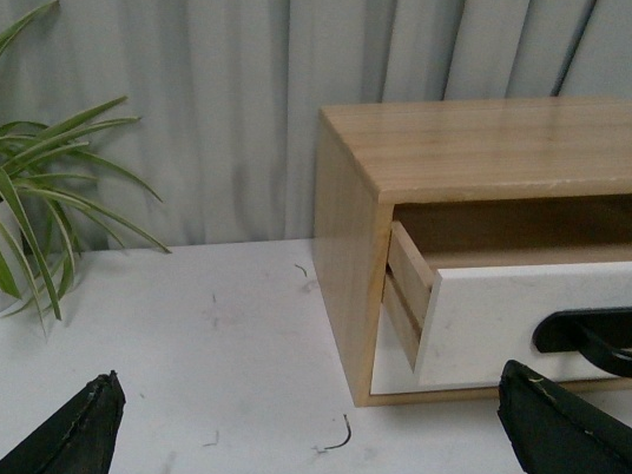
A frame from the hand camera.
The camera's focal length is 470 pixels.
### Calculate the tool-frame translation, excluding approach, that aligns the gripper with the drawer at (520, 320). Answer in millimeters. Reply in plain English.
It's 140 millimeters to the right and 87 millimeters down.

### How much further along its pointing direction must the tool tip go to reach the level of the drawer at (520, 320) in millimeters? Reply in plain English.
Approx. 133 millimeters.

